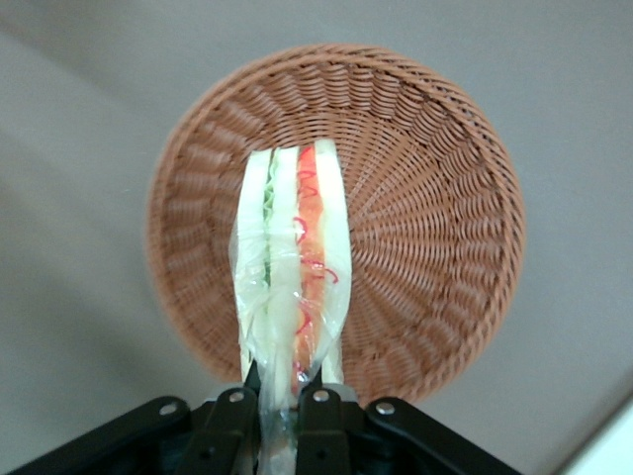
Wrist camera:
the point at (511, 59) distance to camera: 32.1 cm.
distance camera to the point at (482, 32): 31.9 cm.
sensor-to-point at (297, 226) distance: 17.1 cm.
